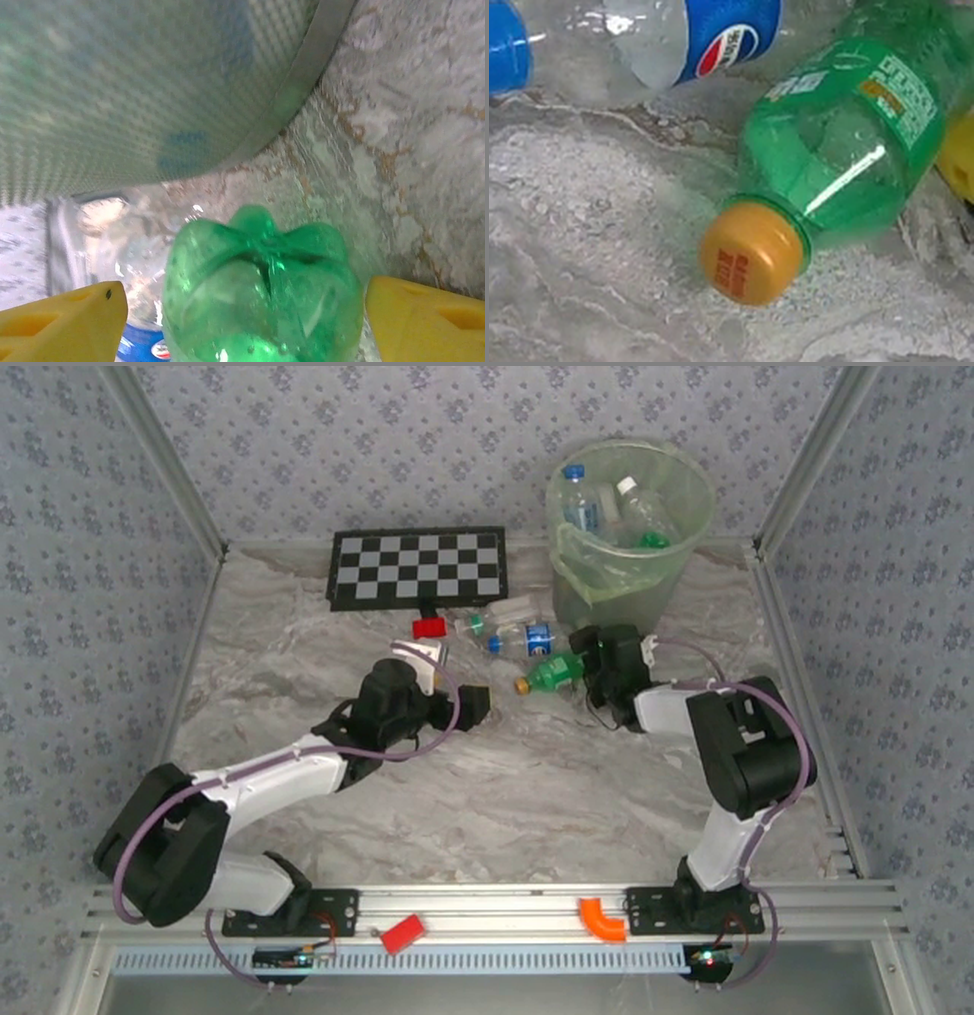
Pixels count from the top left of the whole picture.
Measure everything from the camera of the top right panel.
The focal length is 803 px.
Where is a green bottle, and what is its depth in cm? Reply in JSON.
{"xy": [857, 133], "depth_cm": 25.4}
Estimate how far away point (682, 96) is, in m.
0.314
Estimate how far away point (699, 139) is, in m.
0.305
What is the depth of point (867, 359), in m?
0.279
